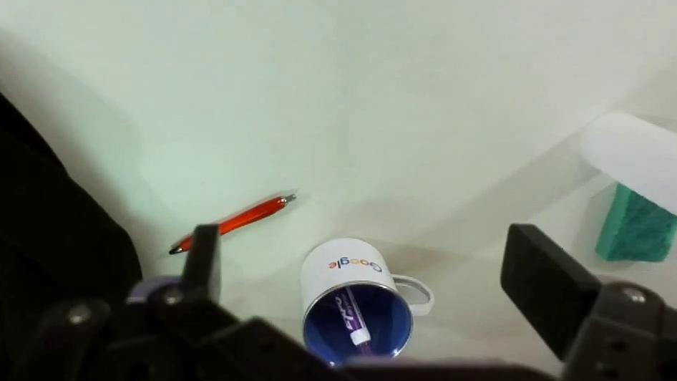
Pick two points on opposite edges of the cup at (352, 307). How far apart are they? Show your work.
Physical size ≈ 11.8 cm
Edges: (301, 268), (404, 346)
Apparent size = √((404 - 301)² + (346 - 268)²) = 129 px
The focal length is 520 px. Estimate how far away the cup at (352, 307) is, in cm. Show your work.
Depth = focal length · physical size / apparent size = 520 · 11.8 / 129 = 47.6 cm
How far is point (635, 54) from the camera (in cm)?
45.7
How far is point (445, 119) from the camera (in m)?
0.477
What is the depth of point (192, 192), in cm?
50.2
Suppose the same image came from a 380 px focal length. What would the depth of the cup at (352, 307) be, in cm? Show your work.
Depth = focal length · physical size / apparent size = 380 · 11.8 / 129 = 34.8 cm
